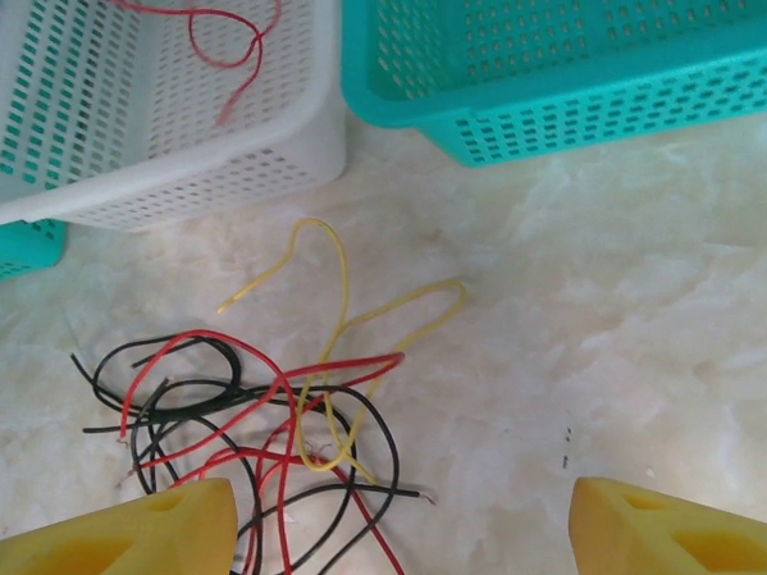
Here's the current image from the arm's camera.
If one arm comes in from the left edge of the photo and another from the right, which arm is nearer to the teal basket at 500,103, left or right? right
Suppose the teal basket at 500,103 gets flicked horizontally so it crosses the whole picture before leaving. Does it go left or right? left
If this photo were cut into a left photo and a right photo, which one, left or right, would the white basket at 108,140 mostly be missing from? right
